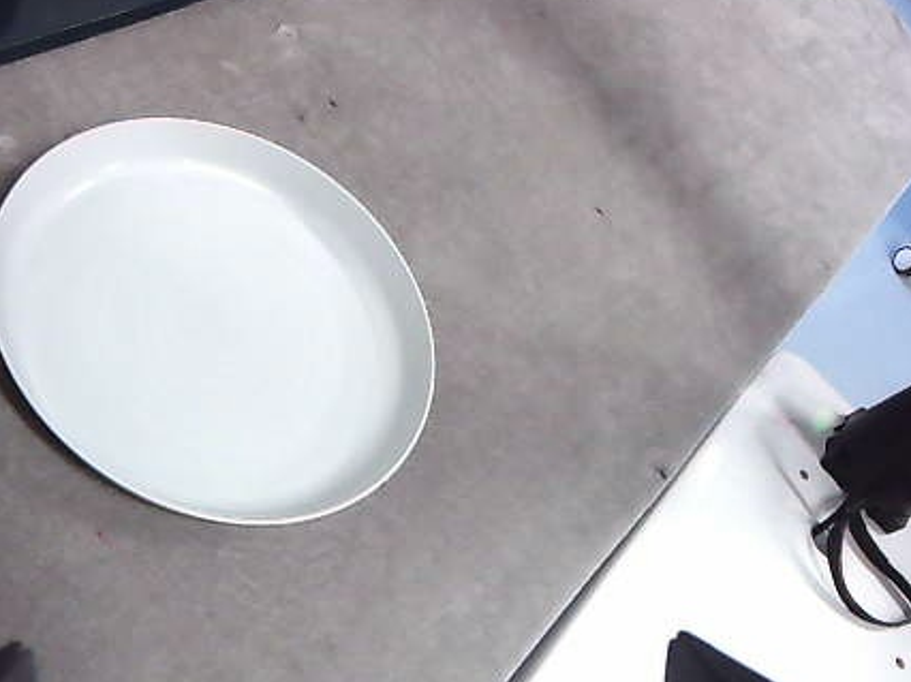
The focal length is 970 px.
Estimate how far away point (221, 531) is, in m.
0.37
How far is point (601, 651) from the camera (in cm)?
42.7
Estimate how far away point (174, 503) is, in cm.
35.7
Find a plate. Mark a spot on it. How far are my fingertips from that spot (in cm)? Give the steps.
Where the fingertips would meet: pixel (361, 664), depth ≈ 12.3 cm
Plate: pixel (206, 317), depth ≈ 40.4 cm
Forward = object depth − fingertip depth = 40.4 − 12.3 = 28.1 cm
Right of the fingertips ≈ -6.3 cm
Down from the fingertips ≈ -7.7 cm
Total distance = √(forward² + right² + down²) = √(28.1² + (-6.3)² + (-7.7)²) = 29.8 cm
